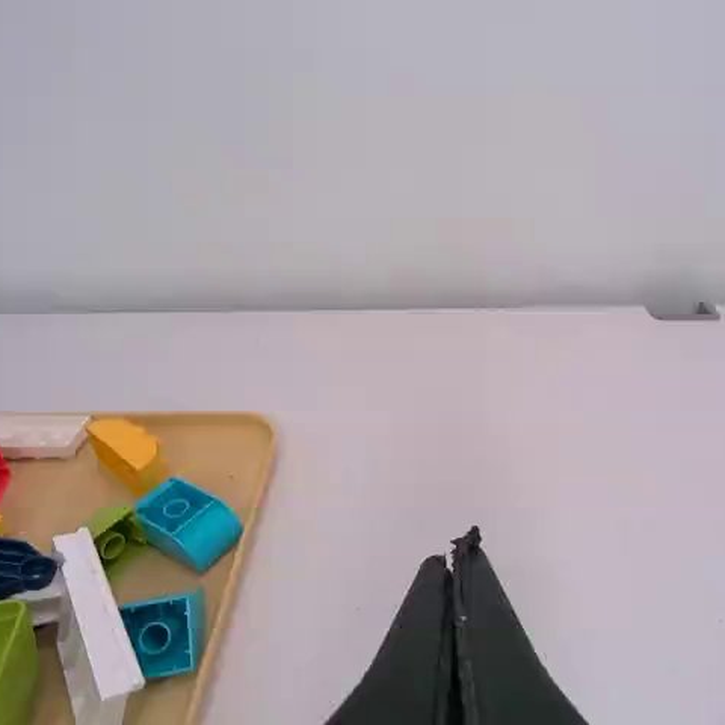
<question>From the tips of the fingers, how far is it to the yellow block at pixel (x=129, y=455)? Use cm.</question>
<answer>The distance from the fingertips to the yellow block at pixel (x=129, y=455) is 30.8 cm.</answer>
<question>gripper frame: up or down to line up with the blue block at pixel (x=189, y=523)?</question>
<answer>In the gripper's frame, pointing straight at the blue block at pixel (x=189, y=523) requires the gripper to move down.</answer>
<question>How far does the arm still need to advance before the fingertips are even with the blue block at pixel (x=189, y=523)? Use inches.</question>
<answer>Ignoring sideways offset, the blue block at pixel (x=189, y=523) is ahead of the fingertips along the tool axis by 6.8 in.</answer>
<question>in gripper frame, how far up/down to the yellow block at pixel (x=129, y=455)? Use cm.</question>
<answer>The gripper's vertical error to the yellow block at pixel (x=129, y=455), expressed in its own frame, is 12.2 cm down.</answer>
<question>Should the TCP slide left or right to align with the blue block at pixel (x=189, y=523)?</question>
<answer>In this image, the blue block at pixel (x=189, y=523) sits on the gripper's left.</answer>
